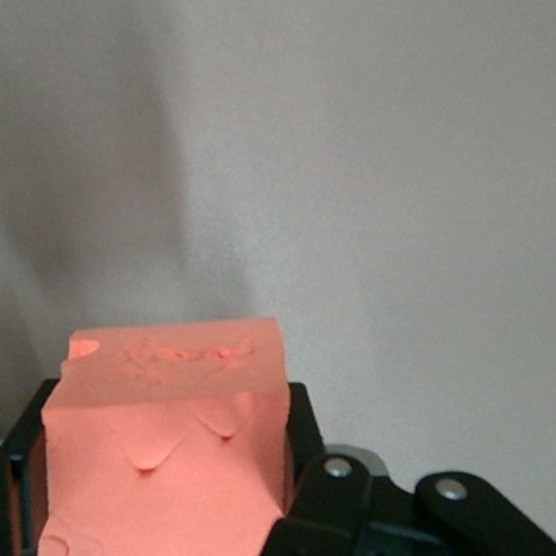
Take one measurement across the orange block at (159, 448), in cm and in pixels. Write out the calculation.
True span: about 5.2 cm
Edge pixels: (48, 448), (285, 448)
Apparent span = 285 - 48 = 237 px
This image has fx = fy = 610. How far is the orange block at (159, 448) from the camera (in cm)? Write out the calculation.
Distance = focal length * true span / apparent span = 610 * 5.2 / 237 = 13.4 cm
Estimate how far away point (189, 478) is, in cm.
13.1
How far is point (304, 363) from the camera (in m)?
0.301
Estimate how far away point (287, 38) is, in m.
0.256
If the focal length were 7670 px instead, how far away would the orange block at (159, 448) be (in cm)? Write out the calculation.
Distance = focal length * true span / apparent span = 7670 * 5.2 / 237 = 168.3 cm
